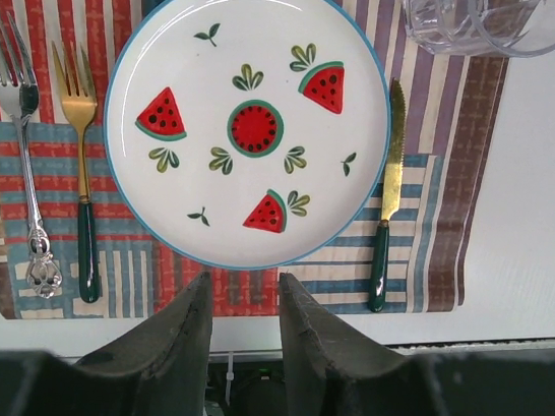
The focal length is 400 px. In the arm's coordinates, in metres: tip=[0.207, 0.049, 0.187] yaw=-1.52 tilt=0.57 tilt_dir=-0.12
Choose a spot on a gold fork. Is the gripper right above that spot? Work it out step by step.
Gold fork: pixel (78, 104)
Spot straight below the gripper: (222, 189)
Gap right in the image ≈ -0.100 m
Gap up in the image ≈ 0.064 m
Image right, in the arm's axes = (cos(yaw), sin(yaw)) = (cos(-1.52), sin(-1.52)) = (0.051, -0.999)
Image up, in the arm's axes = (-sin(yaw), cos(yaw)) = (0.999, 0.051)
Move = gap right * image right + gap up * image up = -0.100 * (0.051, -0.999) + 0.064 * (0.999, 0.051) = (0.059, 0.103) m
Target = tip + move = (0.207, 0.049) + (0.059, 0.103) = (0.266, 0.152) m
Length of the move = sqrt(0.059^2 + 0.103^2) = 0.119 m
Lined up (within 0.02 m)? 0.119 >= 0.02, so no
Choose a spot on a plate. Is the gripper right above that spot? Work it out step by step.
Plate: pixel (248, 119)
Spot straight below the gripper: (222, 189)
Gap right in the image ≈ 0.021 m
Gap up in the image ≈ 0.052 m
Image right, in the arm's axes = (cos(yaw), sin(yaw)) = (cos(-1.52), sin(-1.52)) = (0.051, -0.999)
Image up, in the arm's axes = (-sin(yaw), cos(yaw)) = (0.999, 0.051)
Move = gap right * image right + gap up * image up = 0.021 * (0.051, -0.999) + 0.052 * (0.999, 0.051) = (0.053, -0.018) m
Target = tip + move = (0.207, 0.049) + (0.053, -0.018) = (0.260, 0.031) m
Length of the move = sqrt(0.053^2 + (-0.018)^2) = 0.056 m
Lined up (within 0.02 m)? 0.056 >= 0.02, so no
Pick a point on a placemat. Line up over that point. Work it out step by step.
Placemat: pixel (446, 142)
Spot straight below the gripper: (222, 189)
Gap right in the image ≈ 0.188 m
Gap up in the image ≈ 0.032 m
Image right, in the arm's axes = (cos(yaw), sin(yaw)) = (cos(-1.52), sin(-1.52)) = (0.051, -0.999)
Image up, in the arm's axes = (-sin(yaw), cos(yaw)) = (0.999, 0.051)
Move = gap right * image right + gap up * image up = 0.188 * (0.051, -0.999) + 0.032 * (0.999, 0.051) = (0.042, -0.186) m
Target = tip + move = (0.207, 0.049) + (0.042, -0.186) = (0.249, -0.137) m
Length of the move = sqrt(0.042^2 + (-0.186)^2) = 0.191 m
Lined up already (within 0.02 m)? 0.191 >= 0.02, so no
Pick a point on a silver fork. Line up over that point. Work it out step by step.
Silver fork: pixel (17, 95)
Spot straight below the gripper: (222, 189)
Gap right in the image ≈ -0.140 m
Gap up in the image ≈ 0.070 m
Image right, in the arm's axes = (cos(yaw), sin(yaw)) = (cos(-1.52), sin(-1.52)) = (0.051, -0.999)
Image up, in the arm's axes = (-sin(yaw), cos(yaw)) = (0.999, 0.051)
Move = gap right * image right + gap up * image up = -0.140 * (0.051, -0.999) + 0.070 * (0.999, 0.051) = (0.063, 0.143) m
Target = tip + move = (0.207, 0.049) + (0.063, 0.143) = (0.270, 0.192) m
Length of the move = sqrt(0.063^2 + 0.143^2) = 0.156 m
Lined up already (within 0.02 m)? 0.156 >= 0.02, so no
